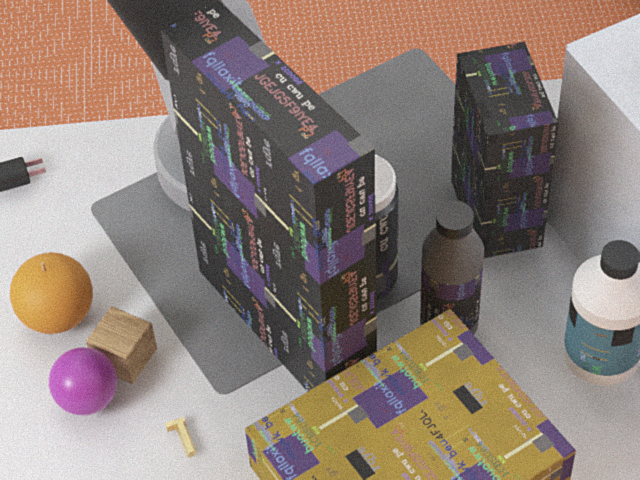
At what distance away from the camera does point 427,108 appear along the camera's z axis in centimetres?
152.5

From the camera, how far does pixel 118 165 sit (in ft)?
4.91

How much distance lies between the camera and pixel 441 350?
1.28m

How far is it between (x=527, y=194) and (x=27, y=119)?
5.293 ft

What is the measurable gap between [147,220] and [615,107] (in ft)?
1.51

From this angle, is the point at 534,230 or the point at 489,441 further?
the point at 534,230

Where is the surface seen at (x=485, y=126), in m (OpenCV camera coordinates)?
(0.136, -0.093, 1.282)

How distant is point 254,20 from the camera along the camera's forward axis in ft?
4.58

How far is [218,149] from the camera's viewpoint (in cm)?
120.1

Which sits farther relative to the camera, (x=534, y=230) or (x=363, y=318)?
(x=534, y=230)

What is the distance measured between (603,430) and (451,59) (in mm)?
1620

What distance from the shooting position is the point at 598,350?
1.29 metres

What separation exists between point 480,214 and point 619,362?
0.580 feet

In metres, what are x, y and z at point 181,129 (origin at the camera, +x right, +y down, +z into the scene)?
(-0.111, -0.088, 1.250)

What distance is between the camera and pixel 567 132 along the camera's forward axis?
4.338ft

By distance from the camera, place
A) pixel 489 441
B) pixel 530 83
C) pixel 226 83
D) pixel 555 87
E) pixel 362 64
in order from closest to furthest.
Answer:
pixel 226 83
pixel 489 441
pixel 530 83
pixel 555 87
pixel 362 64

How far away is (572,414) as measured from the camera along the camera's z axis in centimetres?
131.1
